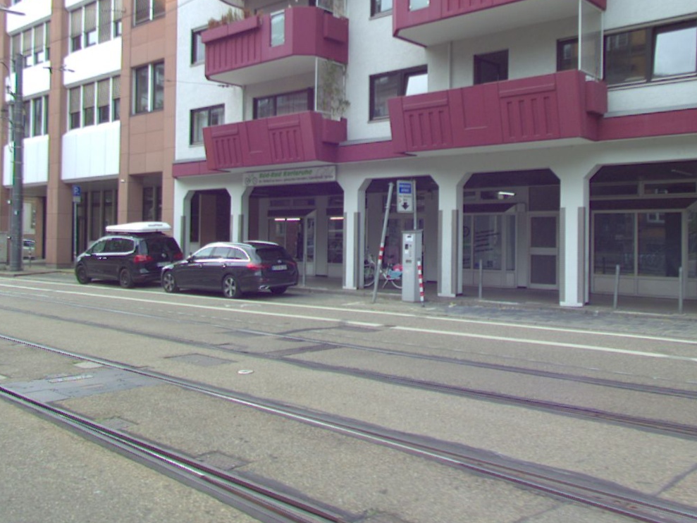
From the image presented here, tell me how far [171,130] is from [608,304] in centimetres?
1636

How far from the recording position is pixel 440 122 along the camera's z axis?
618 inches

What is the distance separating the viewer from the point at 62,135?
30727 mm

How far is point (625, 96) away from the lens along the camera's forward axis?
14.2 meters

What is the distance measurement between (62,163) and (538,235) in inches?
828

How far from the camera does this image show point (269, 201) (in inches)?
1081

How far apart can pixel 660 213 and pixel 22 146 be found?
28102 mm

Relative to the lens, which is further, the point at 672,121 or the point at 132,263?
the point at 132,263

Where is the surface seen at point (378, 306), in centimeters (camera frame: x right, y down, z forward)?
(70, 101, 1638)

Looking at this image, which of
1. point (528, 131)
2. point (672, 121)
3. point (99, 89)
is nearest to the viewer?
point (672, 121)

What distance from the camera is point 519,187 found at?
66.3ft

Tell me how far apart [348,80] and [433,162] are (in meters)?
3.72

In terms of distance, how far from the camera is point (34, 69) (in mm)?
32793

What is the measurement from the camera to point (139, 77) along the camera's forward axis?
90.2 feet

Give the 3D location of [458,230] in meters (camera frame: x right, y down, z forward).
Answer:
(2.68, -0.73, 17.15)

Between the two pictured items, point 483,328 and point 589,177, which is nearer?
point 483,328

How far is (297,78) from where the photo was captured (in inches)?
814

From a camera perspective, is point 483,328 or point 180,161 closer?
point 483,328

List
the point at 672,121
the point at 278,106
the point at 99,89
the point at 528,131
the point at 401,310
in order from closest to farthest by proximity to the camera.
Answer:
the point at 672,121 → the point at 528,131 → the point at 401,310 → the point at 278,106 → the point at 99,89

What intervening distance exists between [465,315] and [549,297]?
11.8 feet

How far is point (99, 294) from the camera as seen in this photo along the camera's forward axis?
20.6 metres

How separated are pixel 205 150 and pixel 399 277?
8.63m

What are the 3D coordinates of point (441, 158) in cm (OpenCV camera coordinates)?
(231, -249, 1728)
